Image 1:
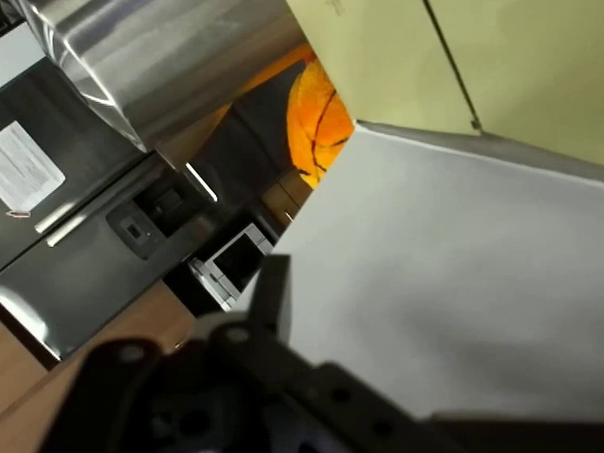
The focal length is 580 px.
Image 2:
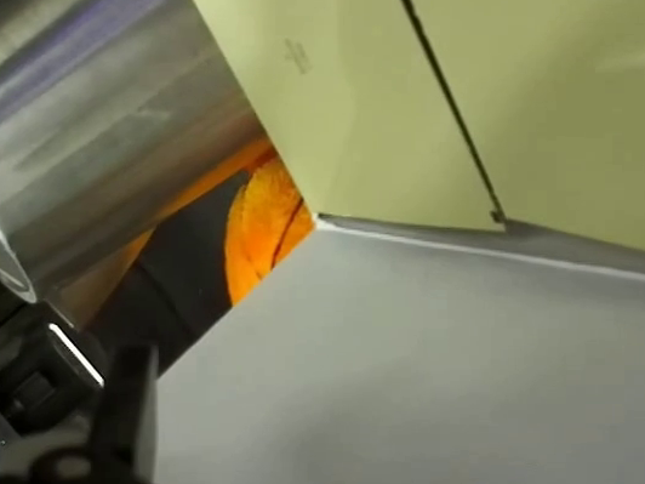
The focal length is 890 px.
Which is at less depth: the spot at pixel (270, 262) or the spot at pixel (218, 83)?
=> spot at pixel (218, 83)
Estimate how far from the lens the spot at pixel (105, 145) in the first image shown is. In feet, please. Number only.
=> 7
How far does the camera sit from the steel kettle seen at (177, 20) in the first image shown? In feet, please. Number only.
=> 1
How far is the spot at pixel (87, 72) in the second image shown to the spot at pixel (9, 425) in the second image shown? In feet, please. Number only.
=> 7
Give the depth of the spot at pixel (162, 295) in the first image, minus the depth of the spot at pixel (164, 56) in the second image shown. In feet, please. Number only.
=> 6
